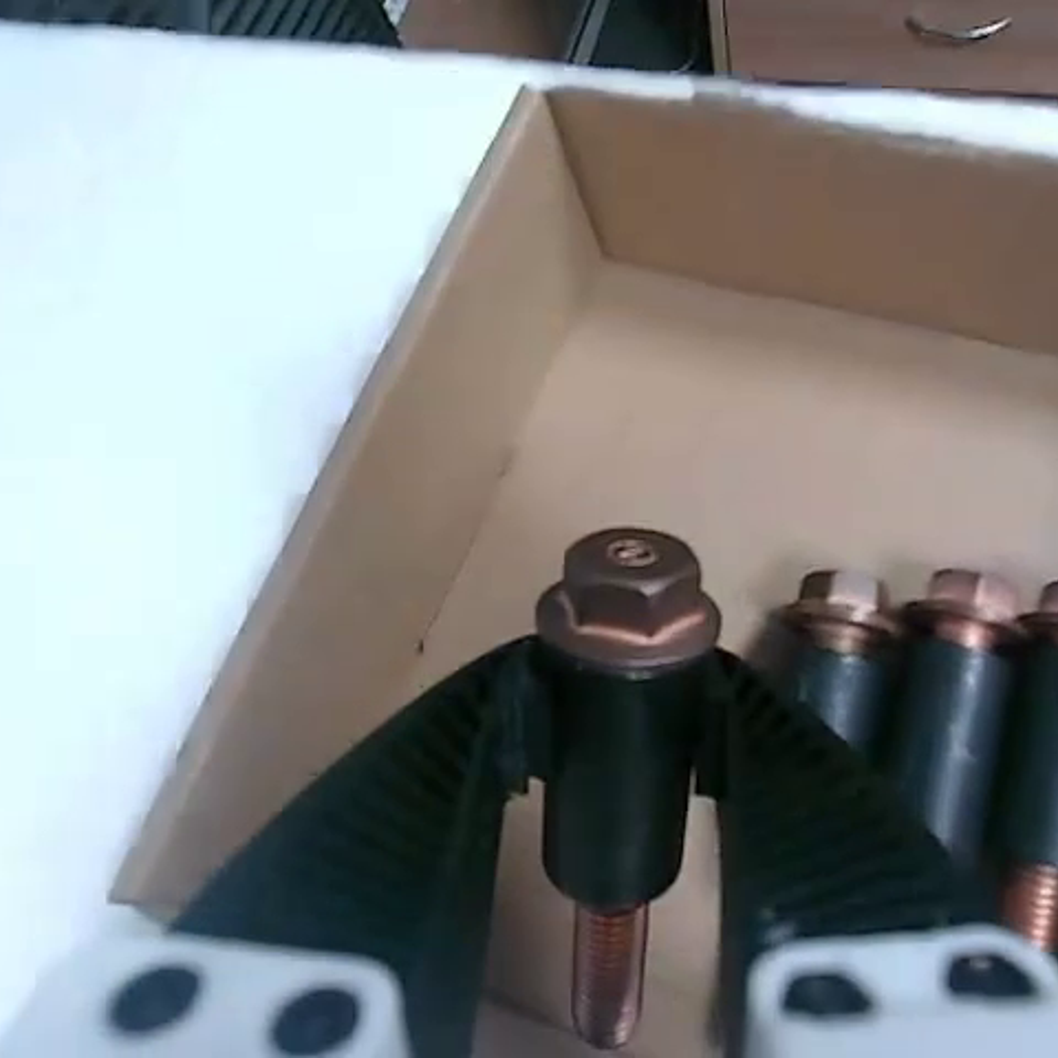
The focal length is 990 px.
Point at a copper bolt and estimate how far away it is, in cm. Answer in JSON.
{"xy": [607, 942], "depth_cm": 14.1}
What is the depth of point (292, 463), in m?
0.228
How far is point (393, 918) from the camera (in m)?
0.085
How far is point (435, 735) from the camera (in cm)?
11.2
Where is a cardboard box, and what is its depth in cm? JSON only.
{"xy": [770, 336], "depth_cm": 22.9}
